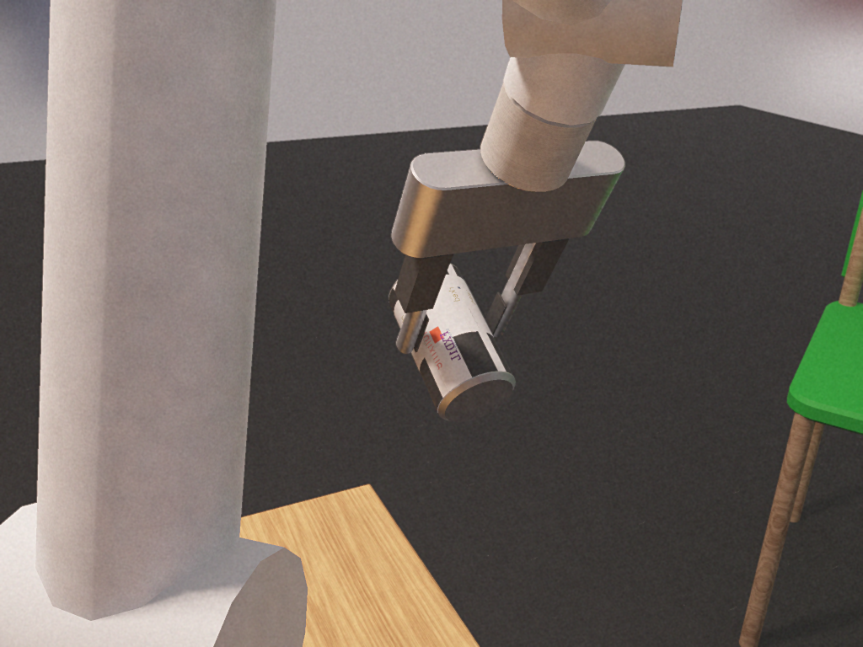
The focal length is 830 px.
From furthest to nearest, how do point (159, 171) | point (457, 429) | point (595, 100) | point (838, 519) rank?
point (457, 429), point (838, 519), point (595, 100), point (159, 171)

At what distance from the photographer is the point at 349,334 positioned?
2.318 m

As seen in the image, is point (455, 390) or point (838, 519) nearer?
point (455, 390)

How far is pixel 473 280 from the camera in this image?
269.5 cm

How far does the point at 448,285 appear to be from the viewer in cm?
67.0

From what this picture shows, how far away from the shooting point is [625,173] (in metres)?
3.985

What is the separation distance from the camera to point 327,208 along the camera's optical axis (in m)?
3.365

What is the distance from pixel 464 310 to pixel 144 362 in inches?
17.37

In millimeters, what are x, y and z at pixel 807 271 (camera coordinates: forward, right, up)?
(2842, 1294, 178)

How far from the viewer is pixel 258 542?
0.900 feet

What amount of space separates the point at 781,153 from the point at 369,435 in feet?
11.393

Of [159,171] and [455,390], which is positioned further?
[455,390]

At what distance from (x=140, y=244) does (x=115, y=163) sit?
0.022 meters

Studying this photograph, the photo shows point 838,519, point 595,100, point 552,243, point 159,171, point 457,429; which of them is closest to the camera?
point 159,171

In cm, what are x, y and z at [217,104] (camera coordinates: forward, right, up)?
(22.6, -5.9, 6.0)

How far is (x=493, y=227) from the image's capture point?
1.798ft

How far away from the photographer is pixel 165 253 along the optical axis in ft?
0.744

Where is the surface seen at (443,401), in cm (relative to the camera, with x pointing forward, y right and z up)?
(63.0, 0.9, -5.9)

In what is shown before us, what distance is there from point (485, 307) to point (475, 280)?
22.2 cm

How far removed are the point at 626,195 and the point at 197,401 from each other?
3577mm

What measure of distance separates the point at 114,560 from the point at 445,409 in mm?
410

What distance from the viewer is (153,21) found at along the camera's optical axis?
215 mm
